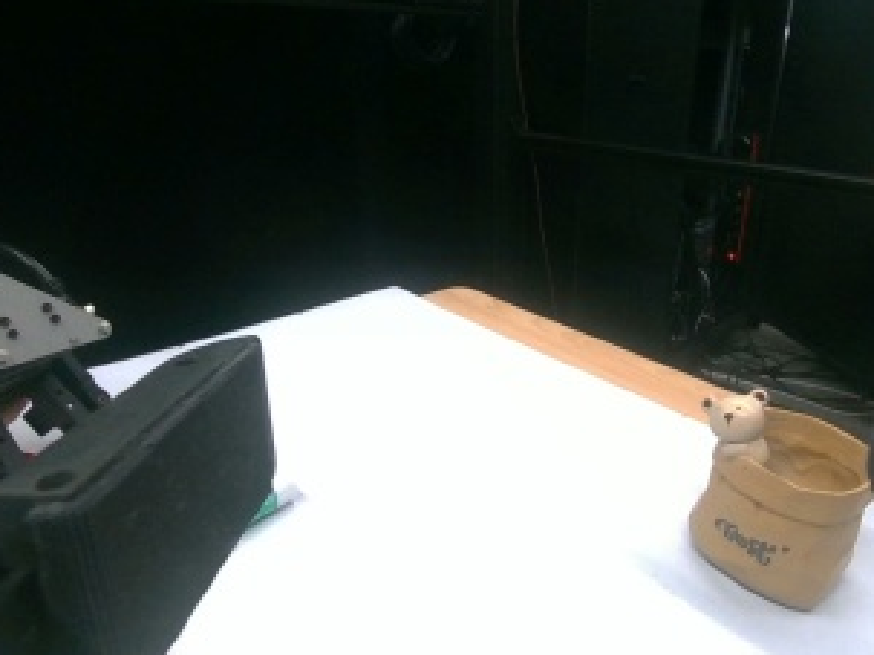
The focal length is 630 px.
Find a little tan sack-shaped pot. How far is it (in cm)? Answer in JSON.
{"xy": [786, 509], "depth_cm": 29.8}
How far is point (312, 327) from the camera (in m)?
0.64
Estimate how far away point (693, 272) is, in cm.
190.4
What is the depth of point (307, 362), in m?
0.57
